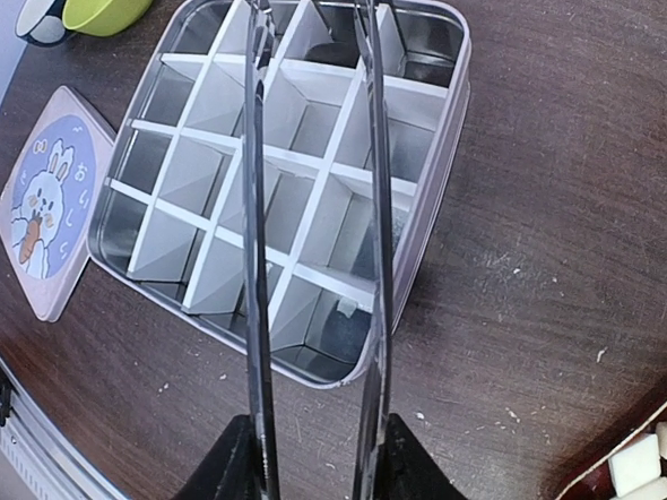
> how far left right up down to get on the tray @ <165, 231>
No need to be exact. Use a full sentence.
Aligning the claw with the tray @ <165, 231> in the gripper's own frame takes 3 inches to the left and 0 inches up.
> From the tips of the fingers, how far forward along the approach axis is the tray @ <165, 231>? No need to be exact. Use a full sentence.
The tray @ <165, 231> lies ahead of the gripper tips, along the gripper axis, by 5 inches.
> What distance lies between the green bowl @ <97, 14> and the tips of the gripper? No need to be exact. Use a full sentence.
The straight-line distance between the gripper tips and the green bowl @ <97, 14> is 14 inches.
